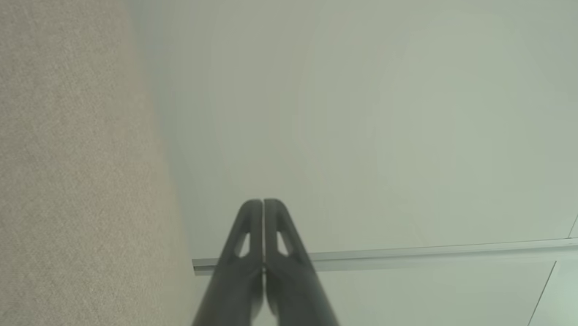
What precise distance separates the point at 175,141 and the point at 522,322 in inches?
44.70

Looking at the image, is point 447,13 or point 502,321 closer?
point 447,13

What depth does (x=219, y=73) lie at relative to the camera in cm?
67.1

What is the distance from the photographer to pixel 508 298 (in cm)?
101.9

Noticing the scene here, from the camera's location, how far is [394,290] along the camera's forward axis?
3.232 feet

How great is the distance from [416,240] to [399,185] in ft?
0.59

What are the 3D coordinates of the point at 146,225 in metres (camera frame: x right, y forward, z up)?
(-0.137, 0.336, -0.060)

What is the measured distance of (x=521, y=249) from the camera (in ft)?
3.01

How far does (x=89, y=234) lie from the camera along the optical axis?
0.767ft

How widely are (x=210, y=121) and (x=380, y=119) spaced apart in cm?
34.2

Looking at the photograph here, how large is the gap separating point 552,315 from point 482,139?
2.244 feet

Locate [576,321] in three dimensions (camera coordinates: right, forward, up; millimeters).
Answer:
(845, 1040, -465)

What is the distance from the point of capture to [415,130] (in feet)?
2.47

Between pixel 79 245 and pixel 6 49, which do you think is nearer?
pixel 6 49

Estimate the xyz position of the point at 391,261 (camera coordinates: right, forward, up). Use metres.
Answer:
(0.267, 0.932, -0.258)

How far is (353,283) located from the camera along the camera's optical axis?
0.97 metres

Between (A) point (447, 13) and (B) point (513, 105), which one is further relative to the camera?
(B) point (513, 105)

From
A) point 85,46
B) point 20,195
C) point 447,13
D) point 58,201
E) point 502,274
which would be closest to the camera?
point 20,195

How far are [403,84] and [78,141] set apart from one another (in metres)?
0.61

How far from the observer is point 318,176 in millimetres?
798

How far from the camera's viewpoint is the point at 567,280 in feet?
3.21

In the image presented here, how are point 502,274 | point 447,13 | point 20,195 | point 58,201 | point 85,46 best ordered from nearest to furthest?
point 20,195 → point 58,201 → point 85,46 → point 447,13 → point 502,274

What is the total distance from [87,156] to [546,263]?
1127 millimetres
